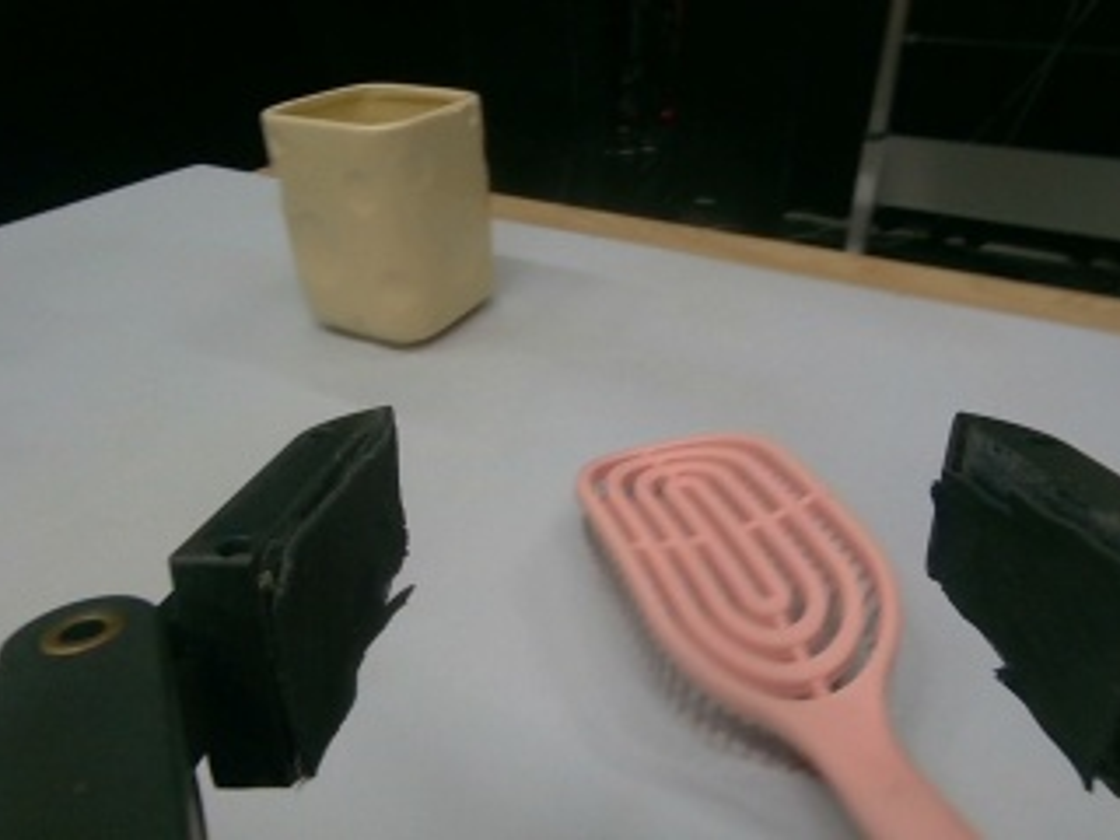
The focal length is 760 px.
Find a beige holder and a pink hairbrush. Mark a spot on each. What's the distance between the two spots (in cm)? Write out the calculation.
Beige holder: pixel (372, 145), depth ≈ 32.7 cm
Pink hairbrush: pixel (754, 568), depth ≈ 21.9 cm
Difference across the image ≈ 21.4 cm
Depth difference = 32.7 − 21.9 = 10.8 cm
Distance = √(difference across the image² + depth difference²) = √(21.4² + 10.8²) = 24.0 cm
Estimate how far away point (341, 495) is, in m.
0.078
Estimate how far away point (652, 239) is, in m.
0.560
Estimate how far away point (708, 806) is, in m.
0.192
